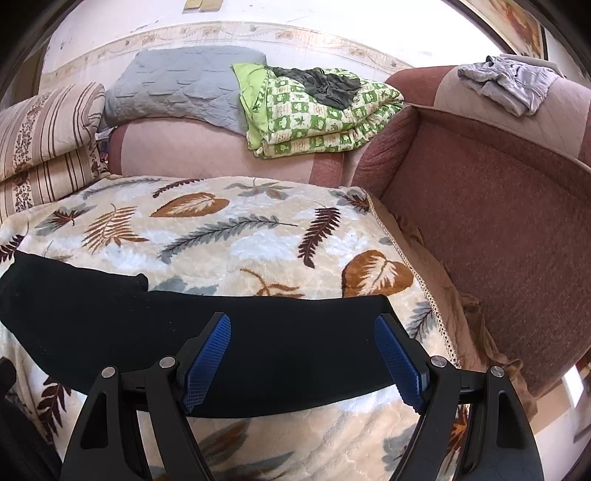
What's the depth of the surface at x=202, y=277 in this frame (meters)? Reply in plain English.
The depth is 0.282 m.
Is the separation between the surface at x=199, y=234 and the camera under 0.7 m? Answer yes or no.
Yes
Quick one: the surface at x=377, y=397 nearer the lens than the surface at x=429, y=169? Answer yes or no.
Yes
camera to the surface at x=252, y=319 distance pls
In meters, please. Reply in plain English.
Estimated at 0.232 m.
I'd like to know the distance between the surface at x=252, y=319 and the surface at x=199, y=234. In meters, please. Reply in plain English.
Close to 0.203 m.
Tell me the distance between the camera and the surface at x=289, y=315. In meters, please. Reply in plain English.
It's 0.246 m away.
